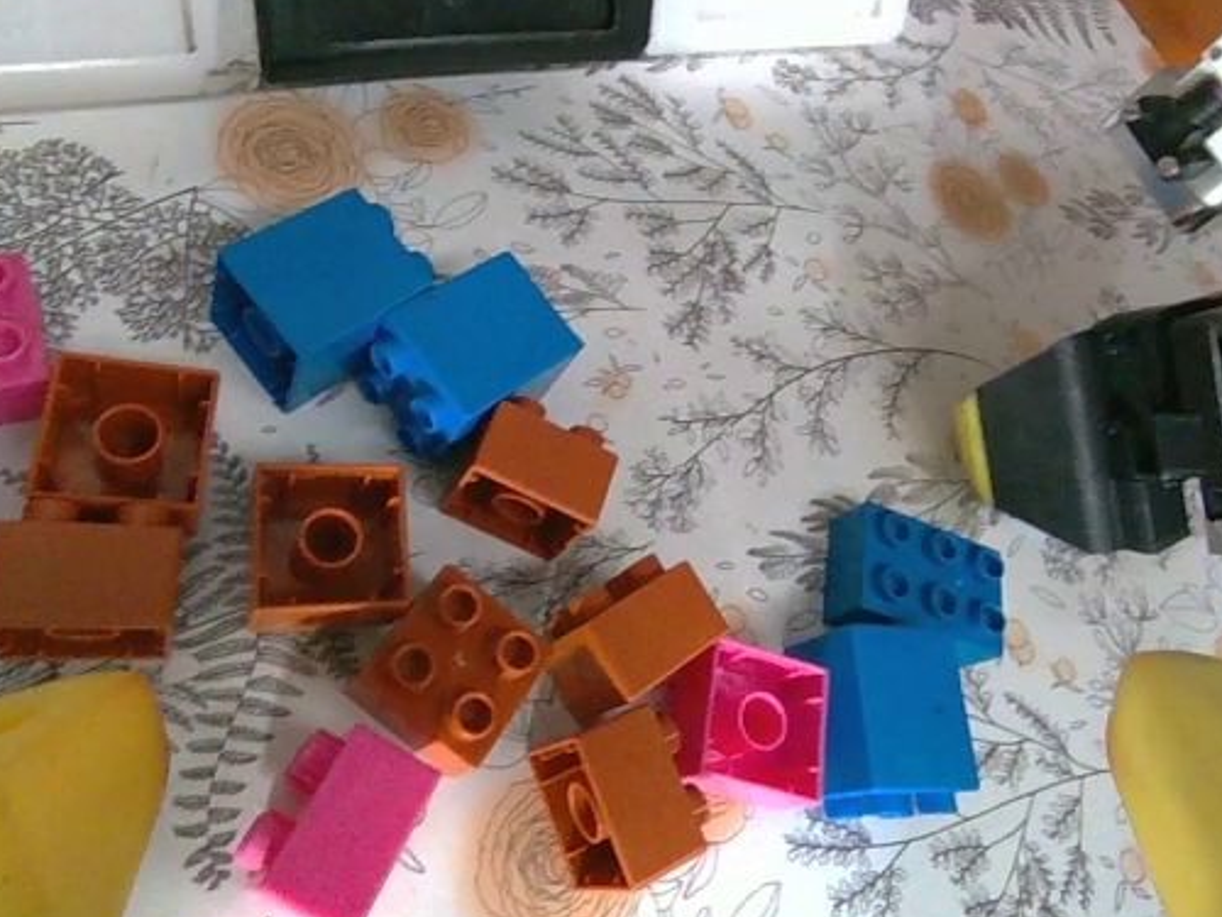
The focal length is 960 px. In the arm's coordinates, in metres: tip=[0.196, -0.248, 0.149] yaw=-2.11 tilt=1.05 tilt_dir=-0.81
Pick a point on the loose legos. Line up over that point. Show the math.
Loose legos: pixel (328, 546)
Spot straight below the gripper: (400, 816)
Offset right in the image ≈ -0.018 m
Offset up in the image ≈ 0.056 m
Image right, in the arm's axes = (cos(yaw), sin(yaw)) = (cos(-2.11), sin(-2.11)) = (-0.513, -0.858)
Image up, in the arm's axes = (-sin(yaw), cos(yaw)) = (0.858, -0.513)
Move = offset right × image right + offset up × image up = -0.018 × (-0.513, -0.858) + 0.056 × (0.858, -0.513) = (0.057, -0.013) m
Goal = tip + move = (0.196, -0.248) + (0.057, -0.013) = (0.253, -0.261) m
Length of the move = √(0.057² + (-0.013)²) = 0.058 m
Lined up before the move (within 0.02 m)? 0.058 ≥ 0.02, so no
